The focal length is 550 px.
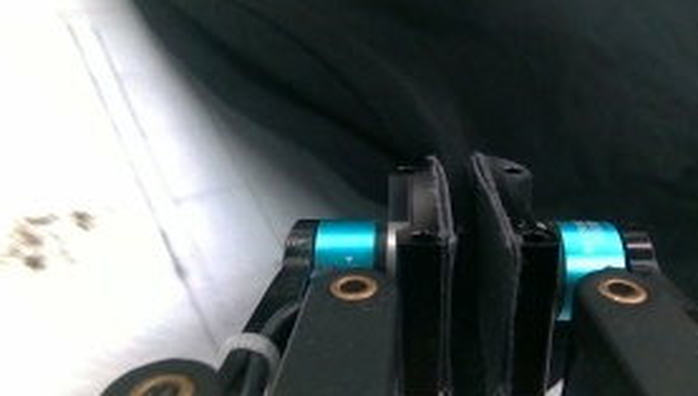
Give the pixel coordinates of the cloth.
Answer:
(525,39)

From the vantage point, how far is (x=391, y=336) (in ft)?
0.203

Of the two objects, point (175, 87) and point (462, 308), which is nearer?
point (462, 308)

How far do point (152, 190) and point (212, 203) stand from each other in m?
0.015

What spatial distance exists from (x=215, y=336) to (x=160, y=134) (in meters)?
0.062

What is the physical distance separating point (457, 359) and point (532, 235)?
0.98 inches

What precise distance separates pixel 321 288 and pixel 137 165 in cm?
9.8

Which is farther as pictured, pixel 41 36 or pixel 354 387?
pixel 41 36

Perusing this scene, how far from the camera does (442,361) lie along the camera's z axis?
8.4 cm

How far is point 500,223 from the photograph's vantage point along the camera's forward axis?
82 millimetres

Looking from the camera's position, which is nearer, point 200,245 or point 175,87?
point 200,245

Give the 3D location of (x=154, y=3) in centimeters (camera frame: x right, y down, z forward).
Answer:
(-5.9, -6.0, 17.2)

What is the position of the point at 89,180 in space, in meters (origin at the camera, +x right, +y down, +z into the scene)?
(-0.065, -0.005, 0.145)

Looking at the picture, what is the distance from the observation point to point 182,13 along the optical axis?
0.165 meters

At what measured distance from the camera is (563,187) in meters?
0.186

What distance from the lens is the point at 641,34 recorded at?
26.6cm

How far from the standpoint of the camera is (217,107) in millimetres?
171

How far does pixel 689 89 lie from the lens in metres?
0.247
